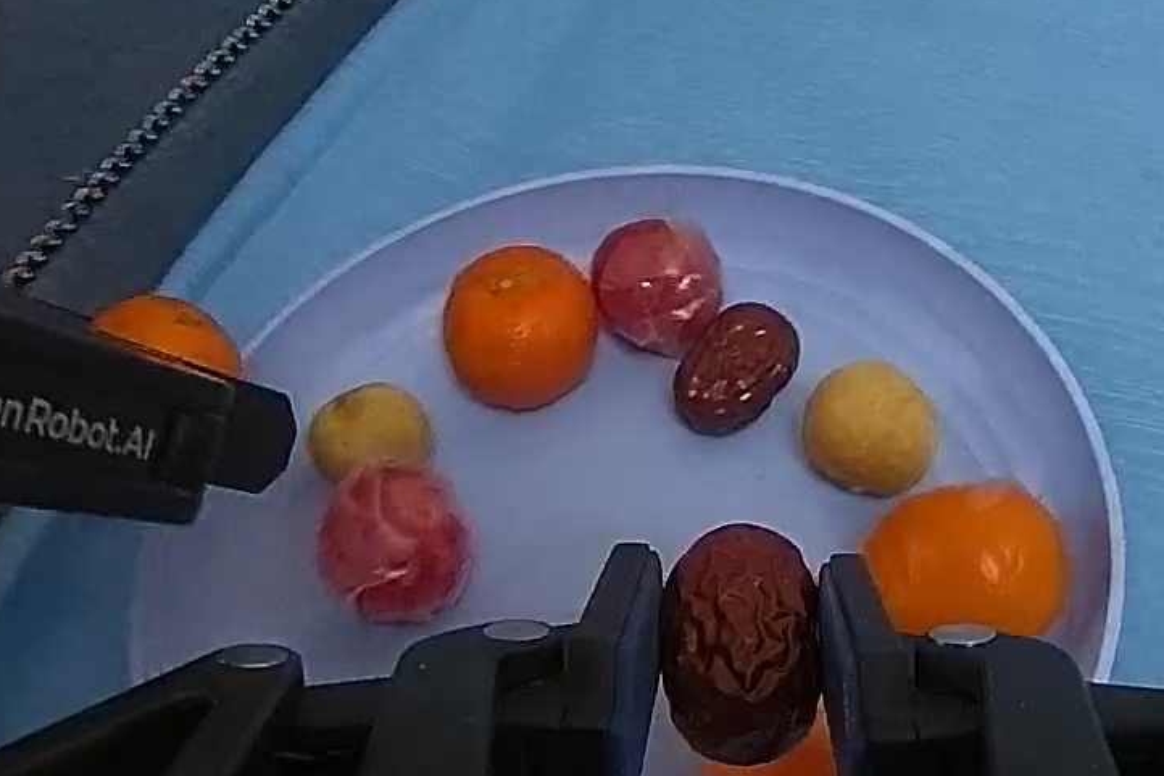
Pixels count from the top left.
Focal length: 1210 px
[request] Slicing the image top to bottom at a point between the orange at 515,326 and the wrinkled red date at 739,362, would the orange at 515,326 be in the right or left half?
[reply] left
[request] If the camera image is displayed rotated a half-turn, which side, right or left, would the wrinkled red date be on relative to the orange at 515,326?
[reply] left
